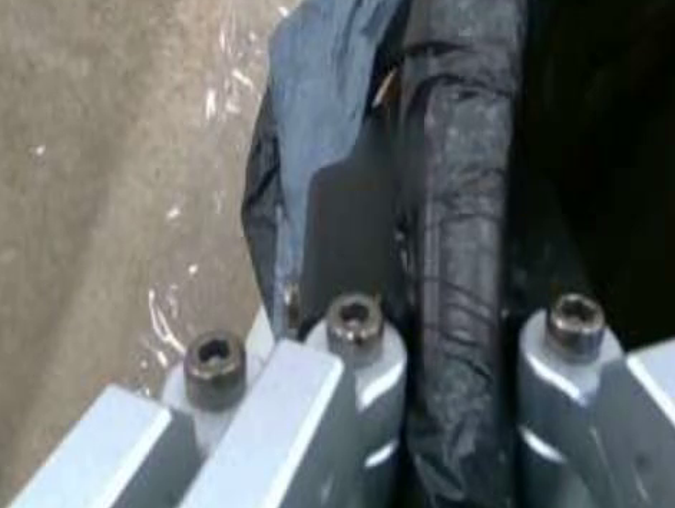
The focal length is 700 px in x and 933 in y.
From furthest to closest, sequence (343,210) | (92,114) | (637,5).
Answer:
1. (92,114)
2. (637,5)
3. (343,210)

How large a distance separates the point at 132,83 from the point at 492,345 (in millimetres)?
413

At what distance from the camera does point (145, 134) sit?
0.459 meters

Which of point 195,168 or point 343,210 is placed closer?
point 343,210

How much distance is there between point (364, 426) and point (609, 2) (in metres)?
0.113

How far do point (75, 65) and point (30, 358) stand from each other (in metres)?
0.147

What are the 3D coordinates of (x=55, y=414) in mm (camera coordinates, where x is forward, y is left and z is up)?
(408, 160, -67)

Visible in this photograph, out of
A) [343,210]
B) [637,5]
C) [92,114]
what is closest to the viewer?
[343,210]

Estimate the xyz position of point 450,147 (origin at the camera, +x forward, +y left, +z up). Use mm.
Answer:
(101, -17, 12)

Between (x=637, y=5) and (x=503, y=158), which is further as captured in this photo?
(x=637, y=5)

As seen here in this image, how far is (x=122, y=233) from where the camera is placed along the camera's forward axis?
0.440 m

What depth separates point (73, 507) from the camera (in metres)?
0.074

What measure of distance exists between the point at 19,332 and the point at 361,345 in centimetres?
37.3

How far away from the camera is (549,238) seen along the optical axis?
0.115 metres

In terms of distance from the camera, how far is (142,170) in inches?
17.79

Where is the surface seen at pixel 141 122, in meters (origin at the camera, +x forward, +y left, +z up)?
(0.460, 0.129, 0.065)

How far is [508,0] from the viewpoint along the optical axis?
10.5 centimetres

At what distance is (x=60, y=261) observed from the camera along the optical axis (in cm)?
43.0

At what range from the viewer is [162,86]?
470 mm

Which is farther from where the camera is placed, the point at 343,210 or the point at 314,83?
the point at 314,83

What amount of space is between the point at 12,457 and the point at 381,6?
0.347m

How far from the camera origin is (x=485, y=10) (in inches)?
4.13

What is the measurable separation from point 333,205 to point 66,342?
0.343 meters
